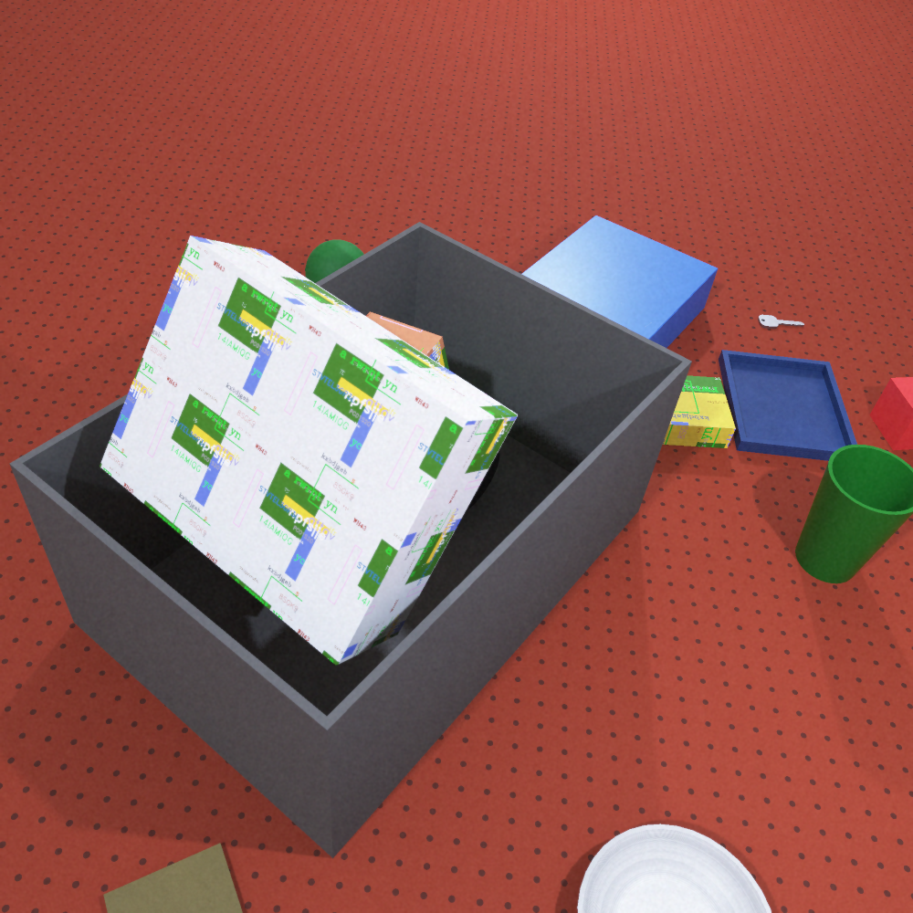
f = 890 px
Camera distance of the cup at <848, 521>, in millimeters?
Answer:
~677 millimeters.
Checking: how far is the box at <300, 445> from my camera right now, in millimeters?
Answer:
~476 millimeters.
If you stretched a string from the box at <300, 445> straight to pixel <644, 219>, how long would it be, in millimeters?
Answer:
~766 millimeters.
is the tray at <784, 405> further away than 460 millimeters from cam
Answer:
Yes.
